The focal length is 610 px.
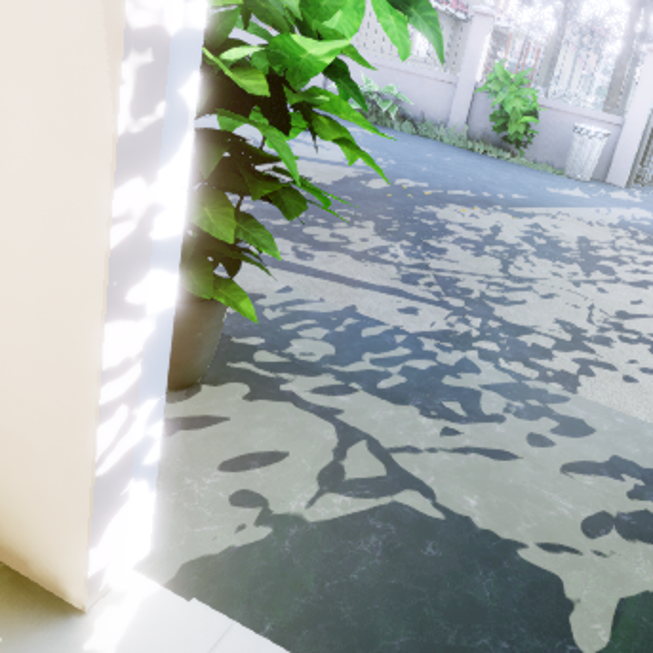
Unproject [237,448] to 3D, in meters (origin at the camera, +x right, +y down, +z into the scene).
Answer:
(-0.25, 0.35, 1.92)

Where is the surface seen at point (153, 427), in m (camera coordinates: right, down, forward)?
(-0.35, 0.20, 1.37)

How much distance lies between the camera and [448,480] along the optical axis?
191 cm

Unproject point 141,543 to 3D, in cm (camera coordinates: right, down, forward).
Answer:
(-40, 47, 151)

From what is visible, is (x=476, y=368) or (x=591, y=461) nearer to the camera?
(x=591, y=461)

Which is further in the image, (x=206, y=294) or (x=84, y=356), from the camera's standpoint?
(x=206, y=294)

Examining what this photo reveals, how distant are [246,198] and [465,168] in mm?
4776

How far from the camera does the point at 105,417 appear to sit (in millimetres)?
1214

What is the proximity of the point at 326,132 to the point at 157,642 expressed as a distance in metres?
1.31

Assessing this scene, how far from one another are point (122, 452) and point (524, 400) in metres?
1.99

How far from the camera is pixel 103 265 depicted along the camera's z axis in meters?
1.07

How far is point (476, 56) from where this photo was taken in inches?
433

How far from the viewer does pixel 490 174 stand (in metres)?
9.03

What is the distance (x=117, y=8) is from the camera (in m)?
0.89

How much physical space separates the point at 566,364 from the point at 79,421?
9.78 ft

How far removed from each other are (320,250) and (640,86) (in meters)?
8.48

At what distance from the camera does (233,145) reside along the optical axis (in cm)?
188

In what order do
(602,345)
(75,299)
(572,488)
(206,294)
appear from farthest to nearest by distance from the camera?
1. (602,345)
2. (572,488)
3. (206,294)
4. (75,299)

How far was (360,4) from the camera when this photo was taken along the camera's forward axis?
2272mm

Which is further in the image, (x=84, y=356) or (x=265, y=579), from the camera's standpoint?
(x=265, y=579)

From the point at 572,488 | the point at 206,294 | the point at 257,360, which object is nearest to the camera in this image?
the point at 206,294

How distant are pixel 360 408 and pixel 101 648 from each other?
1.06 m

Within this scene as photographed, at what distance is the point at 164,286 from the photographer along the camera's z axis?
1222mm
